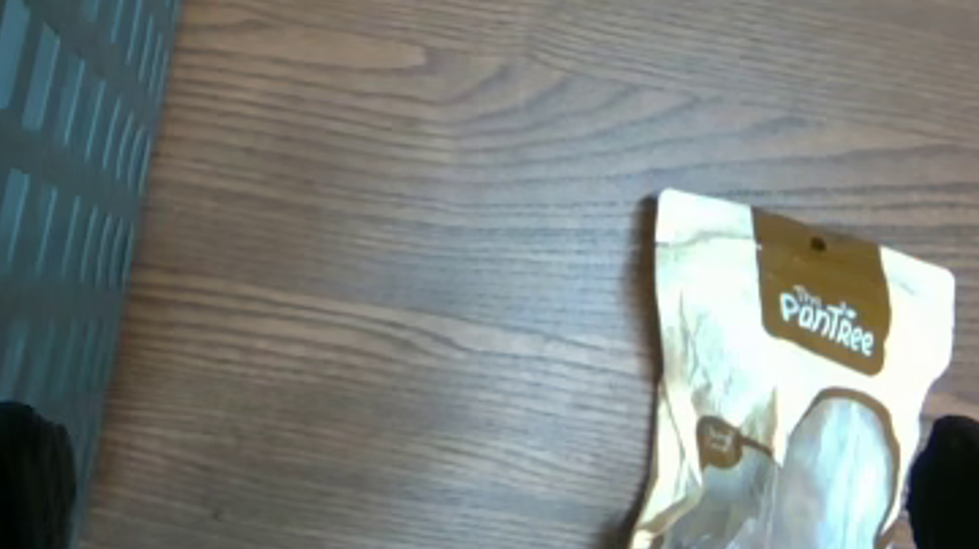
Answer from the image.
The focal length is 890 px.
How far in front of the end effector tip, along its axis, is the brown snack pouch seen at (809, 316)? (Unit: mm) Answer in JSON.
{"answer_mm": 231}
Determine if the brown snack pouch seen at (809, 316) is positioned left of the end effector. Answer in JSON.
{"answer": false}
